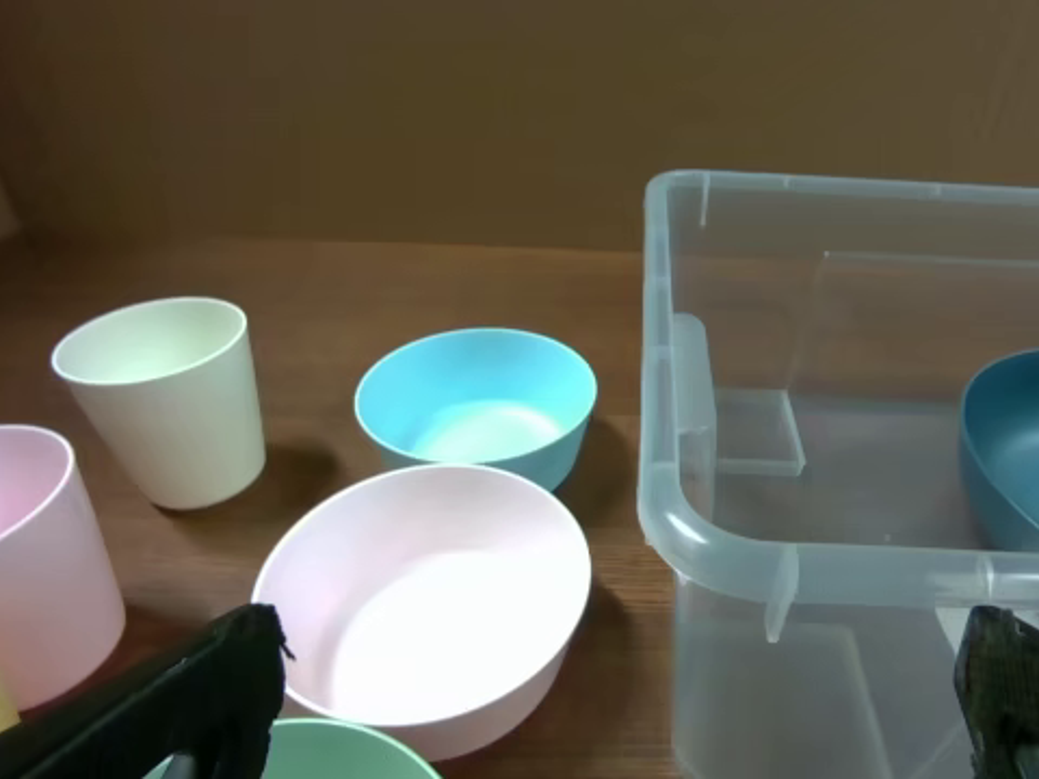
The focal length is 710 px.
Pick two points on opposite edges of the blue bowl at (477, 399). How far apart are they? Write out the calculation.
Actual size ≈ 12.1 cm
Edge pixels: (361, 385), (588, 417)
Size in pixels = √((588 - 361)² + (417 - 385)²) = 229 px
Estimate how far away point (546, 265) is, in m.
0.591
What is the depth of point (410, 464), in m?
0.329
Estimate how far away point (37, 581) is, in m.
0.231
